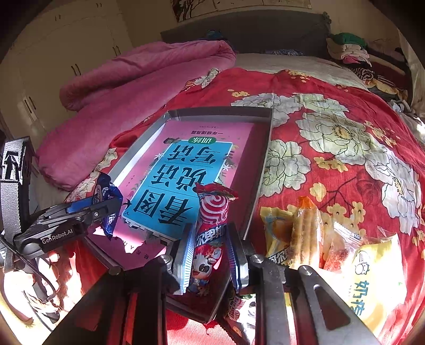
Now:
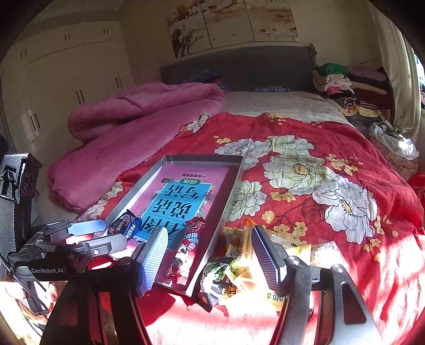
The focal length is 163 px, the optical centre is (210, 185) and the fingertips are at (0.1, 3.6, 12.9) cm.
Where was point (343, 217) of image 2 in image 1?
[397, 200]
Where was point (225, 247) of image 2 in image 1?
[264, 241]
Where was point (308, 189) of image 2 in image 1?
[358, 158]
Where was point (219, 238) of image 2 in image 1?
[253, 223]
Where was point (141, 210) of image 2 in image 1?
[137, 181]
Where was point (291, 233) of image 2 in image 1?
[349, 218]
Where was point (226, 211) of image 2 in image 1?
[261, 180]
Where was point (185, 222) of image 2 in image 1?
[199, 198]
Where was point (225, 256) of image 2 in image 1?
[267, 257]
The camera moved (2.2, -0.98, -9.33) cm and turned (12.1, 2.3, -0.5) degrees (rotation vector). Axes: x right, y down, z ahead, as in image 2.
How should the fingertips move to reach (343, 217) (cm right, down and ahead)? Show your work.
Same point in image 1: (397, 200)
Lens distortion: too large to triangulate
Depth by eye ≈ 19.7 cm
Right of the camera ≈ 21.6 cm
Down from the camera ≈ 5.2 cm
From the fingertips = (right, down, depth) − fingertips = (21.6, 5.2, 19.7) − (0.1, 3.6, 12.9) = (21.5, 1.6, 6.8) cm
Is that point where the fingertips would close? no
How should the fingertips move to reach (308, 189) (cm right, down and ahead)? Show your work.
Same point in image 1: (358, 158)
Lens distortion: too large to triangulate
Depth by eye ≈ 26.2 cm
Right of the camera ≈ 18.0 cm
Down from the camera ≈ 0.8 cm
From the fingertips = (right, down, depth) − fingertips = (18.0, 0.8, 26.2) − (0.1, 3.6, 12.9) = (17.9, -2.8, 13.3) cm
Is that point where the fingertips would close? no
